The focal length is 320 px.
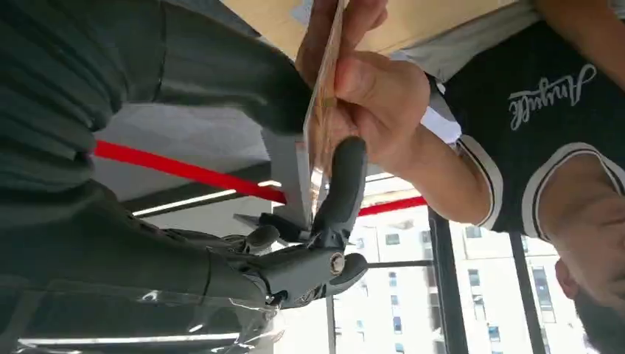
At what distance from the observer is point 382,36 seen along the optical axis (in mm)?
549

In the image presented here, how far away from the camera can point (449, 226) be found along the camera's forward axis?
10.439 ft

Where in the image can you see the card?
(322, 95)
